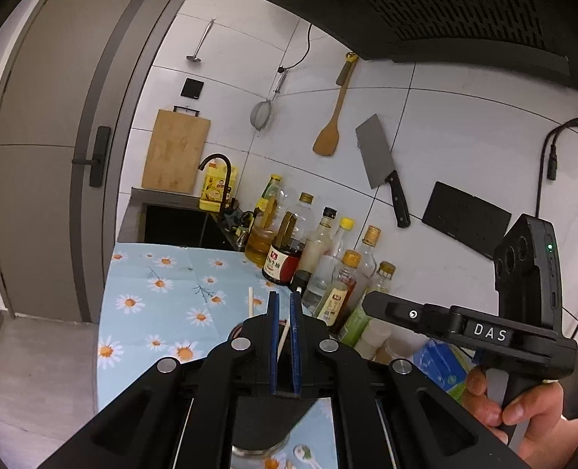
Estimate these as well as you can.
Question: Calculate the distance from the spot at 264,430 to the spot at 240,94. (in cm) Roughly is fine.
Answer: approximately 120cm

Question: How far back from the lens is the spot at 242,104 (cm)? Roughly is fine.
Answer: approximately 101cm

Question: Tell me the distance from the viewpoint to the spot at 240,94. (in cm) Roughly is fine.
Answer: approximately 98cm

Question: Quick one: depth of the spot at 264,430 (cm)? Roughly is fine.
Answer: approximately 17cm

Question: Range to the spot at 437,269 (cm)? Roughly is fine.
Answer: approximately 39cm

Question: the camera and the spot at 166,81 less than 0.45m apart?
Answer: no

